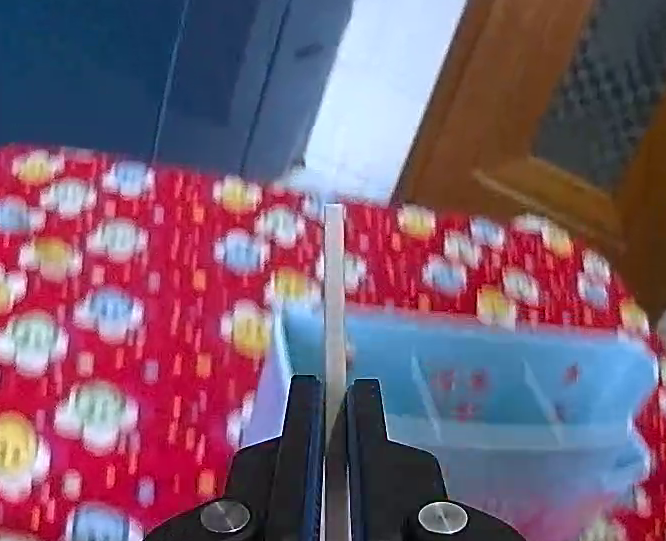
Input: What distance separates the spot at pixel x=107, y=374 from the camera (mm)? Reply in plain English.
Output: About 310 mm from the camera.
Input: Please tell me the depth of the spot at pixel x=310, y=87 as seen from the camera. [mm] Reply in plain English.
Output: Around 1580 mm.
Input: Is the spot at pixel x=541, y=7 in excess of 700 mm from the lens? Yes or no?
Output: yes
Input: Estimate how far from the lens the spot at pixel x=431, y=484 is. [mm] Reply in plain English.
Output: About 89 mm.
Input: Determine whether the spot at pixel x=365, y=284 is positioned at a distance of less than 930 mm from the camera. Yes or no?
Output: yes
